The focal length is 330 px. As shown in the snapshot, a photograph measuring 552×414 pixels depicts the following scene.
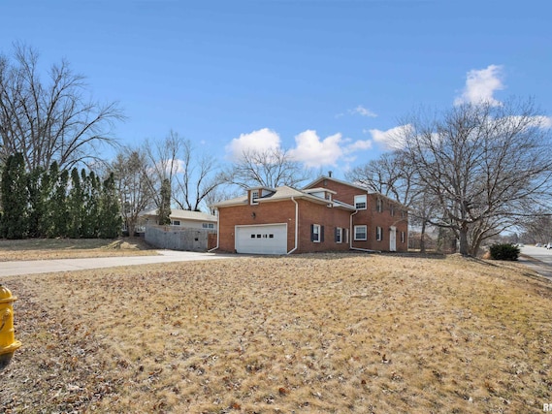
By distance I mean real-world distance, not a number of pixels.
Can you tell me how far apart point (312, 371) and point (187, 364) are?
4.93 feet

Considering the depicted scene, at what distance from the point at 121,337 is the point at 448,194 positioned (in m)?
21.8

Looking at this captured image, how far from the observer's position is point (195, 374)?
147 inches

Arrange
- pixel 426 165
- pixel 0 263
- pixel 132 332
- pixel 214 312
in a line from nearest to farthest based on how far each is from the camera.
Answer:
pixel 132 332, pixel 214 312, pixel 0 263, pixel 426 165

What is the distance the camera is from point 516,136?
1846 centimetres

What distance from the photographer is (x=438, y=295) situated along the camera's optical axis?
7.27 m

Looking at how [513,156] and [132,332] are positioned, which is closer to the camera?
[132,332]

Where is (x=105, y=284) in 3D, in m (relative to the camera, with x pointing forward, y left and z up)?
(7.99, 4.21, -1.92)

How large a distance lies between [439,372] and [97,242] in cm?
2625

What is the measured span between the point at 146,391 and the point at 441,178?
22357mm

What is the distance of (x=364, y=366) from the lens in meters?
4.09

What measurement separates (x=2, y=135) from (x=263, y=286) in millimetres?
32306

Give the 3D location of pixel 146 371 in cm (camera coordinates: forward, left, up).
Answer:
(375, 149, -190)

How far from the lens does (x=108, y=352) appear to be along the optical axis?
420cm

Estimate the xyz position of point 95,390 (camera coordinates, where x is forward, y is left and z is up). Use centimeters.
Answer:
(340, 190, -193)

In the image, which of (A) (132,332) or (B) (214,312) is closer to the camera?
(A) (132,332)

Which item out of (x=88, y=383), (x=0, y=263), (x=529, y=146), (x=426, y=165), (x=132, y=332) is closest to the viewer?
(x=88, y=383)

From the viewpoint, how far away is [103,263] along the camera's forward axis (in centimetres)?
1299

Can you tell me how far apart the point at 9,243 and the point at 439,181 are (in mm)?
28477

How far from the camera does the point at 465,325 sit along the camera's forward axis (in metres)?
5.46

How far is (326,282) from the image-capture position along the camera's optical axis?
8522mm

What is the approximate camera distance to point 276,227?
21.8 meters
